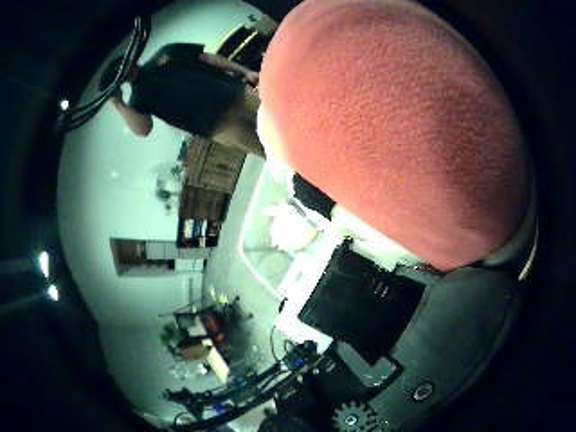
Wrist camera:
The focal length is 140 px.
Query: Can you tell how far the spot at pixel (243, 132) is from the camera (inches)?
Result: ~27.6 inches
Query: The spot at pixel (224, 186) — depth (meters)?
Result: ~2.121 meters
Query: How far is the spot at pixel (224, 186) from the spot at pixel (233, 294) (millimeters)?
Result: ~1861 millimeters
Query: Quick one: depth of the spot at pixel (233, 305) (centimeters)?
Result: ~195.0 centimeters
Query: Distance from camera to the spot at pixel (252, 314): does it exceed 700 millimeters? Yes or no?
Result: yes
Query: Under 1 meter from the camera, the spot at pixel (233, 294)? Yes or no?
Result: no
